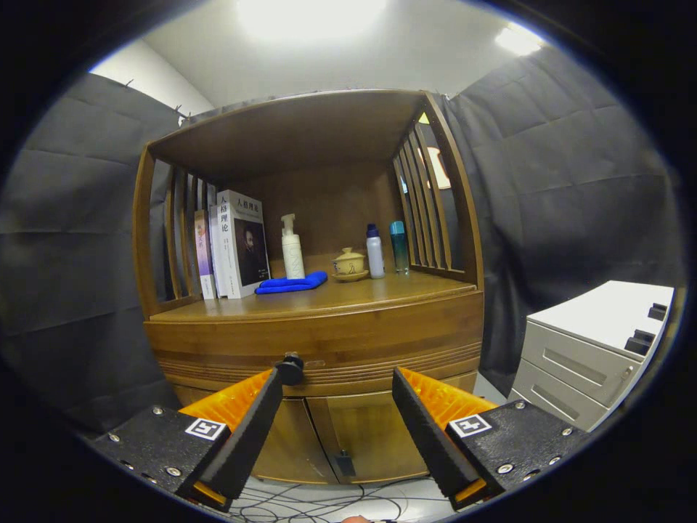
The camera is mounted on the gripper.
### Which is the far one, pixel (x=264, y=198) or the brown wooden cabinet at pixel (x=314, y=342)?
Pixel (x=264, y=198).

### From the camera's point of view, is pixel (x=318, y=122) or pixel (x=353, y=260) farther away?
Pixel (x=353, y=260).

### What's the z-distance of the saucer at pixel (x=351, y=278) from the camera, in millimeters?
Approximately 516 millimetres.

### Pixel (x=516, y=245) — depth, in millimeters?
Approximately 924 millimetres.

